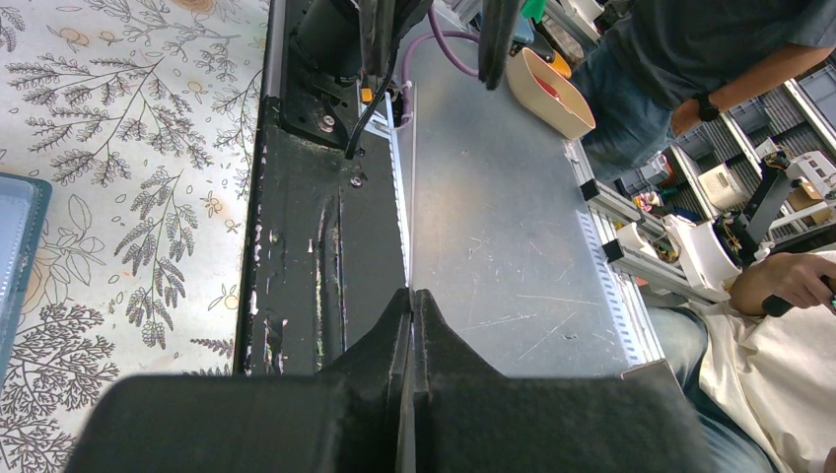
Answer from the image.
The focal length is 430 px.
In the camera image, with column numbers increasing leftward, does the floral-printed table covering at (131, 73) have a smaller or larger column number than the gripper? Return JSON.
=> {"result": "larger"}
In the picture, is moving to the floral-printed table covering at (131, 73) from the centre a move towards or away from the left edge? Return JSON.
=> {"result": "towards"}
